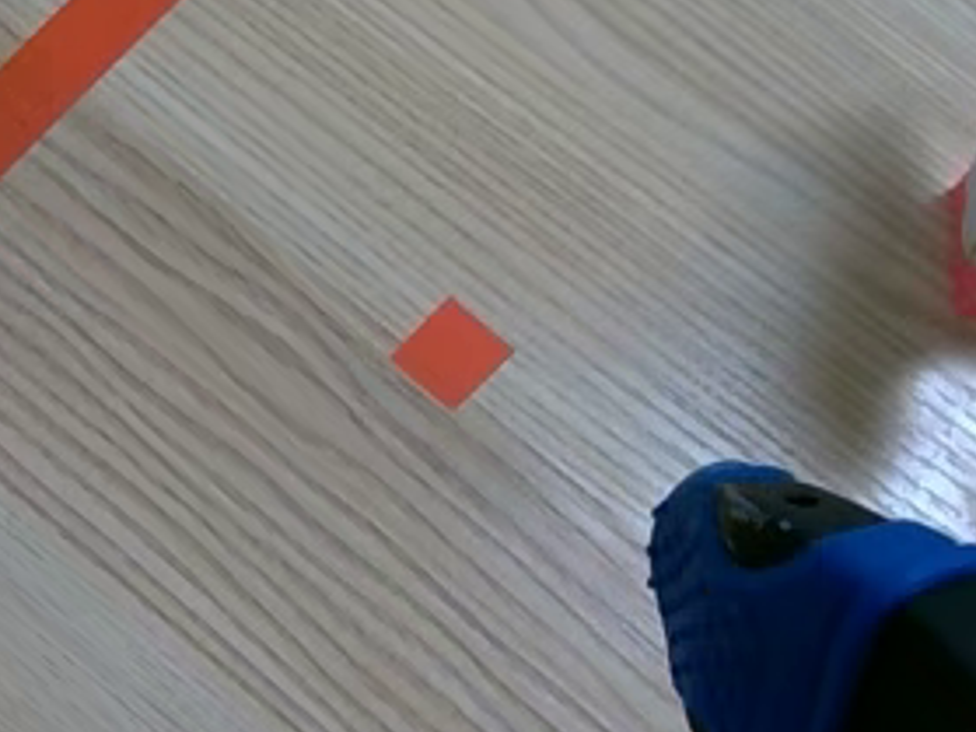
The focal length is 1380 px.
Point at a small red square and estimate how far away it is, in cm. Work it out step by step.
Position in the image: (453, 351)
Edge pixels: (420, 384), (482, 322)
Apparent size = sqrt((482 - 420)^2 + (384 - 322)^2) = 88 px
Real size: about 2.1 cm
Depth = focal length * real size / apparent size = 1380 * 2.1 / 88 = 32.9 cm
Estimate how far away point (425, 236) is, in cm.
32.1
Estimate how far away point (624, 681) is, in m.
0.30
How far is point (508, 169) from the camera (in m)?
0.33
